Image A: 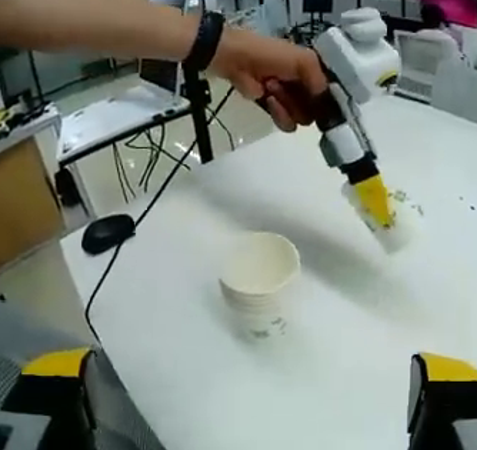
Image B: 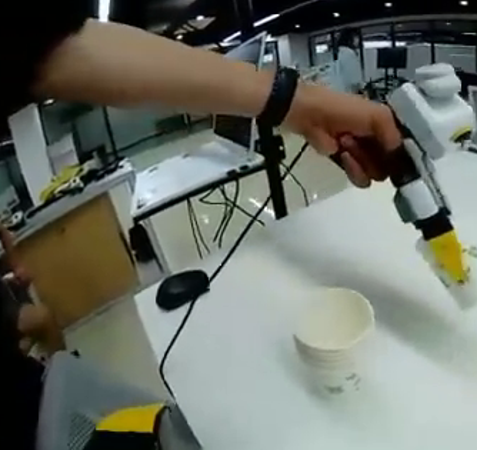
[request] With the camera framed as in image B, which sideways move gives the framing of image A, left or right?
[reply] right
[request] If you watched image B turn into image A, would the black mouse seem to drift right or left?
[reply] left
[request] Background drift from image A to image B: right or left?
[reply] right
